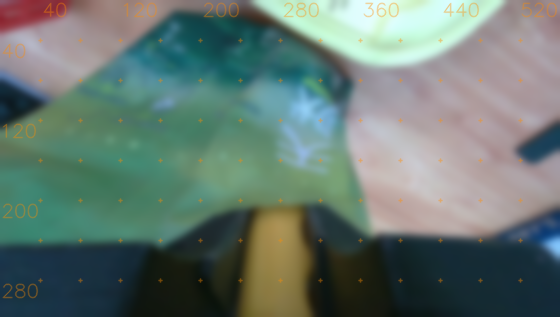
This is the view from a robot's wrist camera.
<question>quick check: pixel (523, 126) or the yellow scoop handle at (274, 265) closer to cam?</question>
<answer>the yellow scoop handle at (274, 265)</answer>
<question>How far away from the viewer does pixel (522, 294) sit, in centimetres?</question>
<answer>3.0 cm</answer>
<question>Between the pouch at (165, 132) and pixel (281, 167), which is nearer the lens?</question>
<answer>pixel (281, 167)</answer>
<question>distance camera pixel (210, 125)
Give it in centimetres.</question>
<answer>16.2 cm</answer>
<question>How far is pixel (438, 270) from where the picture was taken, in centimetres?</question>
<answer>3.2 cm</answer>
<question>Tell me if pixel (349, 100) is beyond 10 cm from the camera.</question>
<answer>yes</answer>
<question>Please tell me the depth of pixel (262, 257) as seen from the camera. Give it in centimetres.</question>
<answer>9.3 cm</answer>
